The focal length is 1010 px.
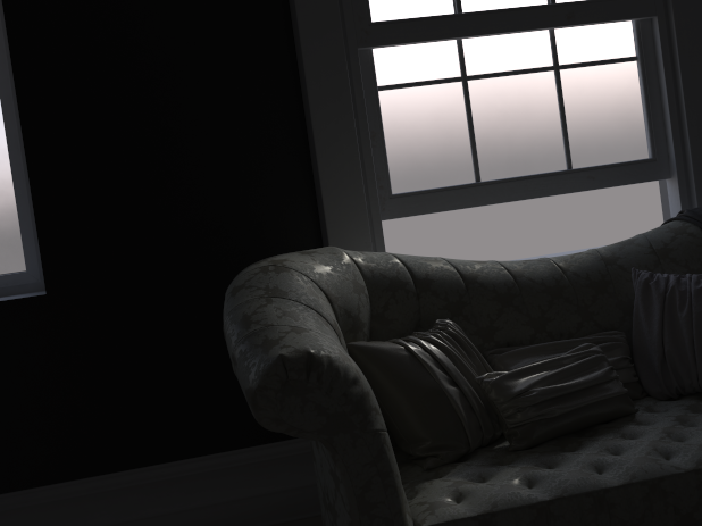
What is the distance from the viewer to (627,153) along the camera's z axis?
176 inches

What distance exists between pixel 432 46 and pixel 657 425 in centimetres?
191

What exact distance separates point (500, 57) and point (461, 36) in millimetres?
227

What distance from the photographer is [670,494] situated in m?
2.78

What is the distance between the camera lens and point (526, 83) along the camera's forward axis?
14.3 feet

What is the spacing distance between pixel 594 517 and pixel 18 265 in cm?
270

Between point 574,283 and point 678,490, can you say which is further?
point 574,283

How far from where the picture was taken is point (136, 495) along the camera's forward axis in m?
4.10

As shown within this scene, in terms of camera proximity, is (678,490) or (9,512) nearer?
(678,490)

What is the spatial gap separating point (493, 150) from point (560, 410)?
153cm

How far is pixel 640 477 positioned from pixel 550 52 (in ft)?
7.20

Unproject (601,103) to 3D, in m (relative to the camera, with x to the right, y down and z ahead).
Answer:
(1.11, -0.71, 4.44)

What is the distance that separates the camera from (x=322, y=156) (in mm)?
4084

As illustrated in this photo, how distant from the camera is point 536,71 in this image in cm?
437

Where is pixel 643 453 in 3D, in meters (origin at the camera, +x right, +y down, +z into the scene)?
(0.85, 0.55, 2.93)

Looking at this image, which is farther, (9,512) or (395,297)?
(9,512)

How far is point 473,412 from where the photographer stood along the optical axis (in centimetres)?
320

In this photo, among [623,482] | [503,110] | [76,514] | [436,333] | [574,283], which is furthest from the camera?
[503,110]

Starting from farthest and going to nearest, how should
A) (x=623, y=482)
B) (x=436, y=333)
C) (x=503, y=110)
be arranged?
1. (x=503, y=110)
2. (x=436, y=333)
3. (x=623, y=482)

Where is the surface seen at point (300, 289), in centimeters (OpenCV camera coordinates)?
(-15, 8, 309)

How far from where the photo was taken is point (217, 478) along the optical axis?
4.17 metres

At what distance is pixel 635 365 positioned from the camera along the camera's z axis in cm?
364

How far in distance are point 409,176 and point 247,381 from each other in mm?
1875
